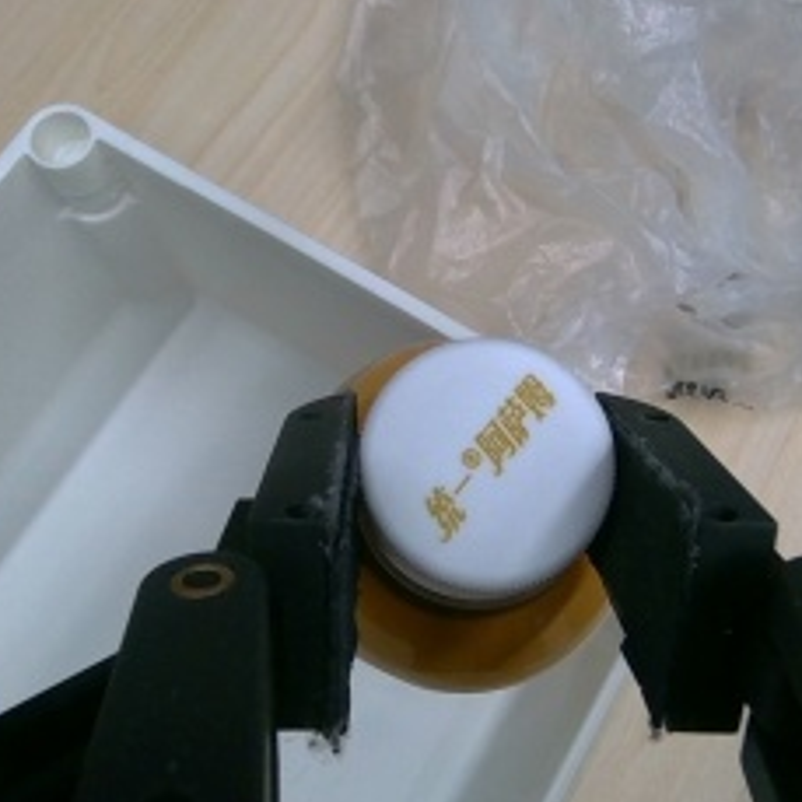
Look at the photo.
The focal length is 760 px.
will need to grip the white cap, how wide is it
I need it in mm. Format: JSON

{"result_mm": 29}

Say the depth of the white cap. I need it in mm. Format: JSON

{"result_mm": 89}

